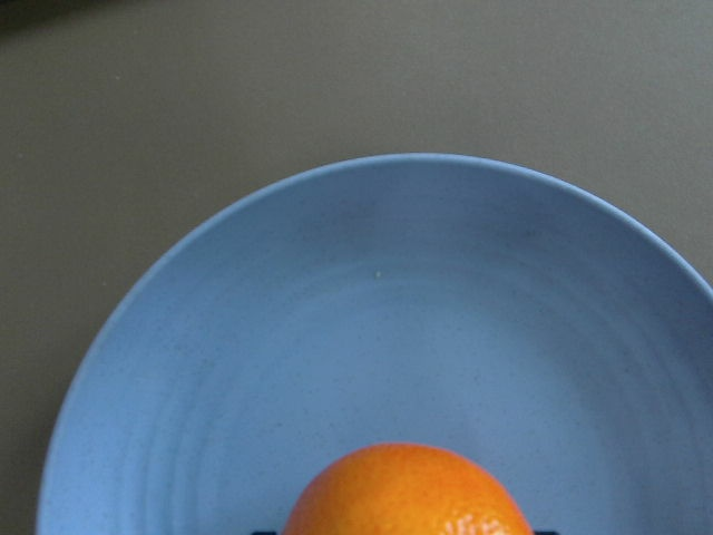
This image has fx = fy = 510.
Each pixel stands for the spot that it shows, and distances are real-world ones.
Q1. How much is the distance from the spot at column 341, row 356 to the spot at column 623, row 164?
A1. Just about 4.9 inches.

Q2. How much is the distance from the spot at column 460, row 447 to the spot at column 671, row 385?
A2. Just about 2.8 inches.

Q3. How much is the distance from the spot at column 304, row 163 to the spot at column 9, row 98?
A3. Just about 4.5 inches.

Q4. What is the distance between the camera and the spot at column 671, row 385?
A4. Its depth is about 6.5 inches.

Q5. Find the distance between the spot at column 9, row 98 and the camera.
A5. Depth: 7.5 inches.

